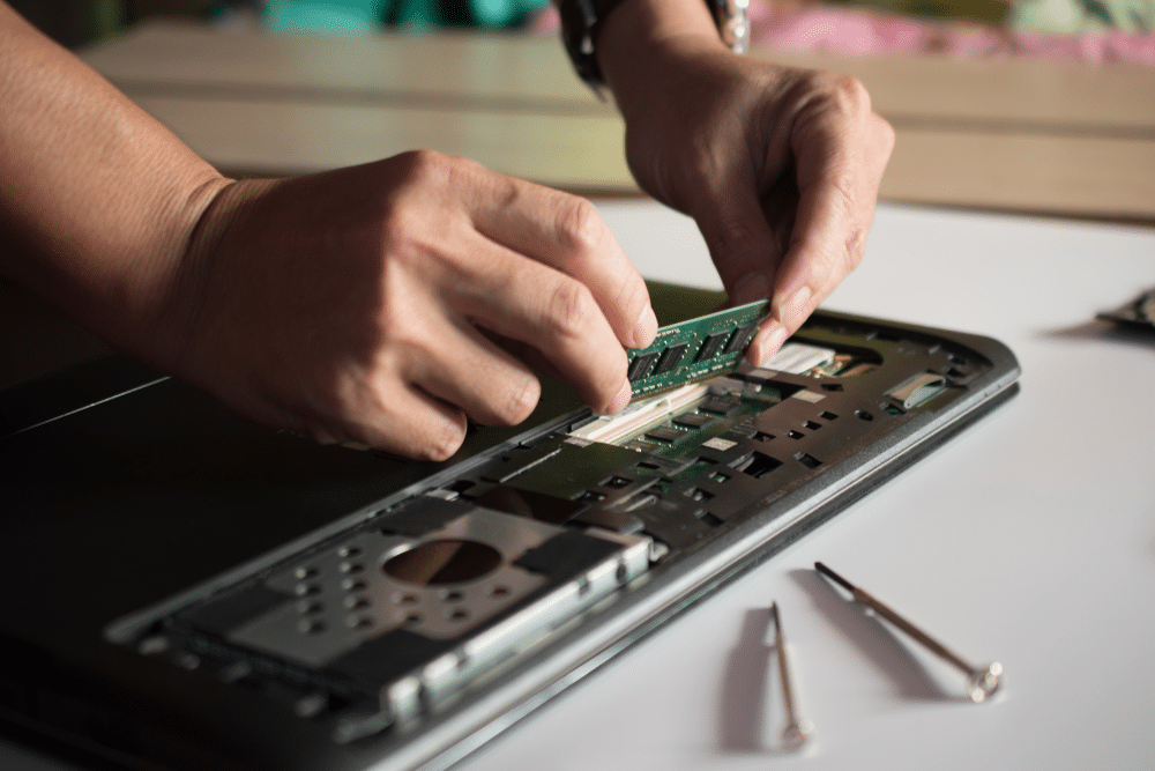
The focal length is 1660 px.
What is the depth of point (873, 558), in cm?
48.2
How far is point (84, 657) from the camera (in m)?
0.396
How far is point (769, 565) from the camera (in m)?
0.475
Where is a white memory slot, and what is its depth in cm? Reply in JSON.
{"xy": [641, 414], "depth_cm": 53.6}
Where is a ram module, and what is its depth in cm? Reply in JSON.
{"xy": [694, 349], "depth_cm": 52.2}
